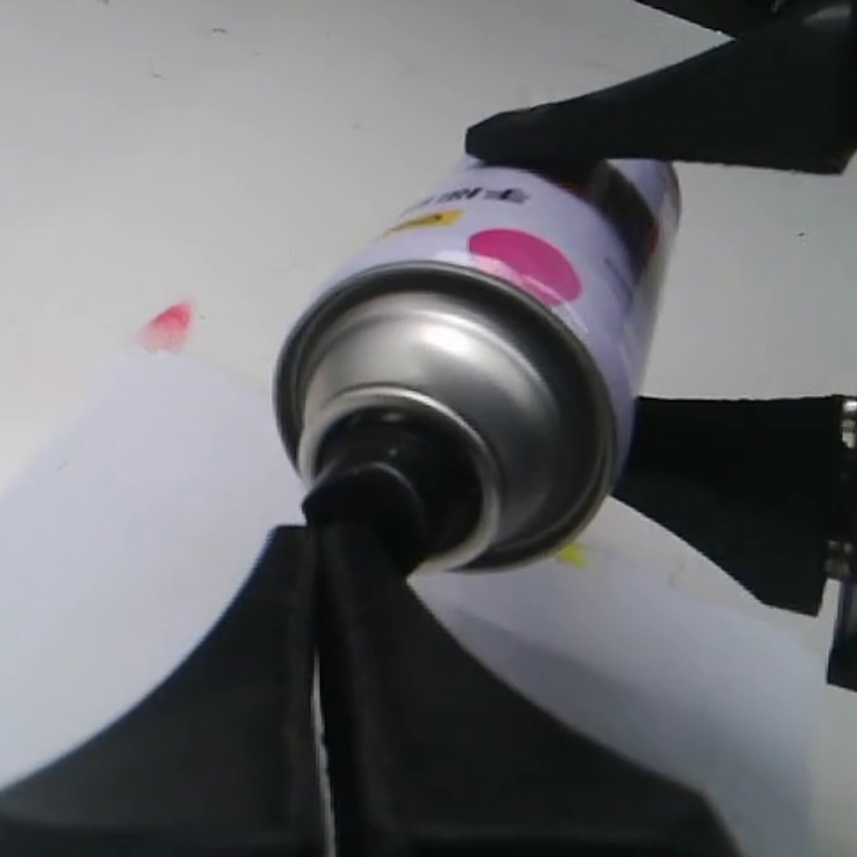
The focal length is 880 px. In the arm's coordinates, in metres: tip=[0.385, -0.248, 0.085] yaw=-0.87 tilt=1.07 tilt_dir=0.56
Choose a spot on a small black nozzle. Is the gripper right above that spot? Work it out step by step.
Small black nozzle: at (391, 479)
Spot straight below the gripper: (204, 820)
Offset right in the image ≈ 0.004 m
Offset up in the image ≈ 0.015 m
Image right, in the arm's axes = (cos(yaw), sin(yaw)) = (cos(-0.87), sin(-0.87)) = (0.645, -0.764)
Image up, in the arm's axes = (-sin(yaw), cos(yaw)) = (0.764, 0.645)
Move = offset right × image right + offset up × image up = 0.004 × (0.645, -0.764) + 0.015 × (0.764, 0.645) = (0.014, 0.007) m
New position = tip + move = (0.385, -0.248) + (0.014, 0.007) = (0.399, -0.241) m
Distance to move = √(0.014² + 0.007²) = 0.016 m
Lined up (within 0.02 m)? 0.016 < 0.02, so yes
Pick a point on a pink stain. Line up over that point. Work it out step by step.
Pink stain: at (168, 322)
Spot straight below the gripper: (204, 820)
Offset right in the image ≈ -0.024 m
Offset up in the image ≈ 0.161 m
Image right, in the arm's axes = (cos(yaw), sin(yaw)) = (cos(-0.87), sin(-0.87)) = (0.645, -0.764)
Image up, in the arm's axes = (-sin(yaw), cos(yaw)) = (0.764, 0.645)
Move = offset right × image right + offset up × image up = -0.024 × (0.645, -0.764) + 0.161 × (0.764, 0.645) = (0.108, 0.122) m
New position = tip + move = (0.385, -0.248) + (0.108, 0.122) = (0.493, -0.126) m
Distance to move = √(0.108² + 0.122²) = 0.163 m
Lined up before moving (within 0.02 m)? 0.163 ≥ 0.02, so no
